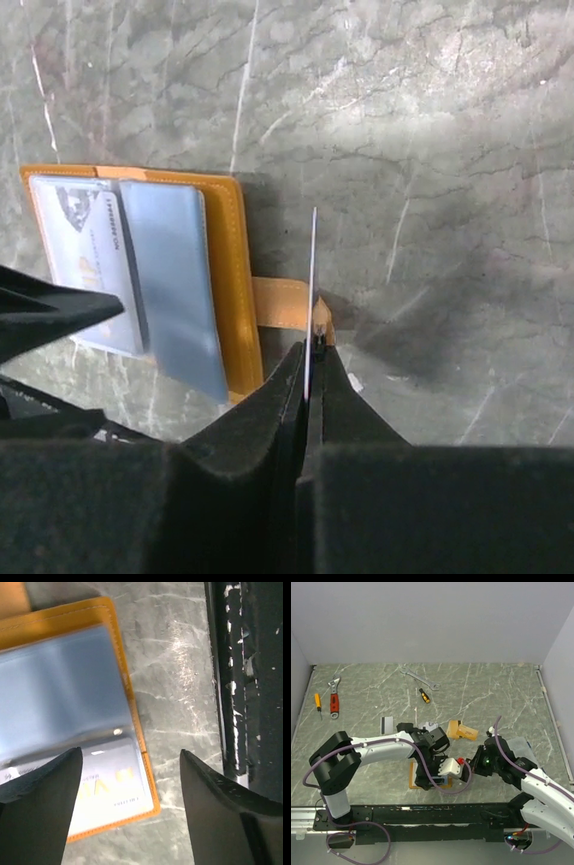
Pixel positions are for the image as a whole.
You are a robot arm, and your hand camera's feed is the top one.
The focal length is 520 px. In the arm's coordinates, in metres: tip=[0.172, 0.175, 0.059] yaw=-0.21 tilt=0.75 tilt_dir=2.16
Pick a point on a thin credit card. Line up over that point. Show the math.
Thin credit card: pixel (312, 271)
Spot straight below the gripper: (396, 295)
Offset right in the picture ≈ -0.035 m
Offset up in the picture ≈ 0.004 m
Picture right, in the arm's axes = (cos(yaw), sin(yaw)) = (cos(-0.21), sin(-0.21)) = (0.978, -0.208)
Picture up, in the arm's axes = (-sin(yaw), cos(yaw)) = (0.208, 0.978)
Move = offset right × picture right + offset up × picture up = -0.035 × (0.978, -0.208) + 0.004 × (0.208, 0.978) = (-0.033, 0.011) m
New position = tip + move = (0.172, 0.175) + (-0.033, 0.011) = (0.139, 0.186) m
Length of the move = √((-0.033)² + 0.011²) = 0.035 m
Lined up already (within 0.02 m)? 0.035 ≥ 0.02, so no
